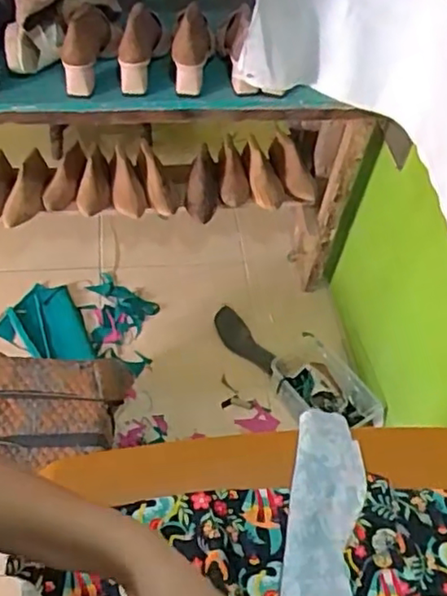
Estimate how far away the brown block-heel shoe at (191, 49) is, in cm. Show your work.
Edges: (192, 2), (192, 96)
True span across the line of sight ≈ 17.4 cm
Span in pixels = 96 - 2 = 94 px
Focal length ≈ 620 px
Distance = focal length · true span / span in pixels = 620 · 17.4 / 94 = 114.8 cm
